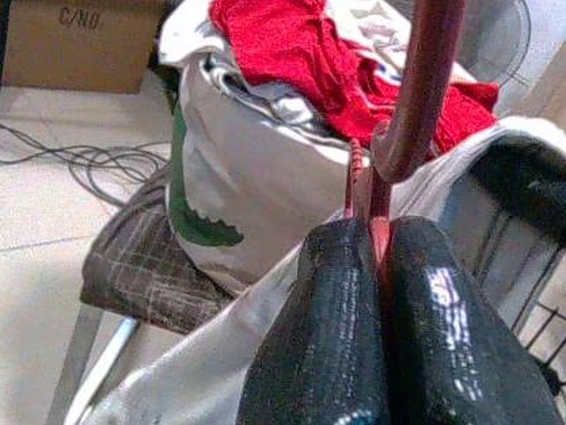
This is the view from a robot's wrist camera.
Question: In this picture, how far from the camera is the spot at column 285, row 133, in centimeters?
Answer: 53.4 centimeters

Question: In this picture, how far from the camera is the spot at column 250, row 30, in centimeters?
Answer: 54.4 centimeters

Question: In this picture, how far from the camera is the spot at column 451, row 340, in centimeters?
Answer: 6.3 centimeters

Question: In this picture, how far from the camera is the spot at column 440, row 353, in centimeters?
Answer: 6.2 centimeters

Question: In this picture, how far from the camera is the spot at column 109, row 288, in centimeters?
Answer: 66.9 centimeters

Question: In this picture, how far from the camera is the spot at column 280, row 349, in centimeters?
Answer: 6.6 centimeters

